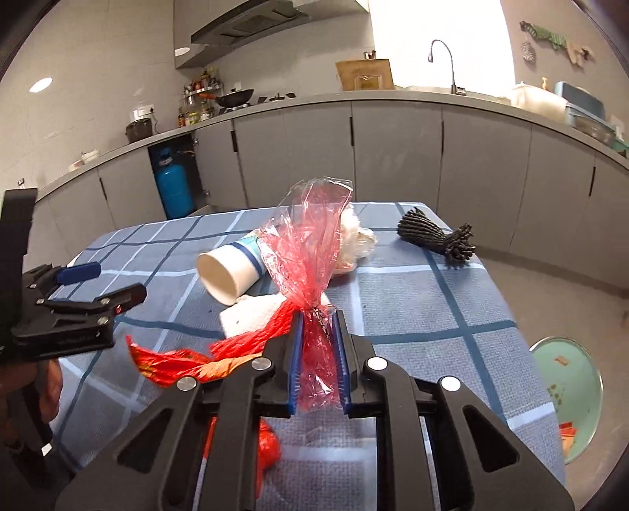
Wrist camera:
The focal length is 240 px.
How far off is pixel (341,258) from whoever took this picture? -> 256 mm or so.
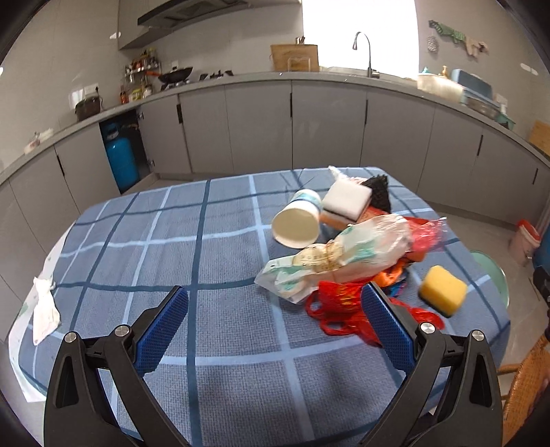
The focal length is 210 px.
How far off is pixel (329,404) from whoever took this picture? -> 141 mm or so.
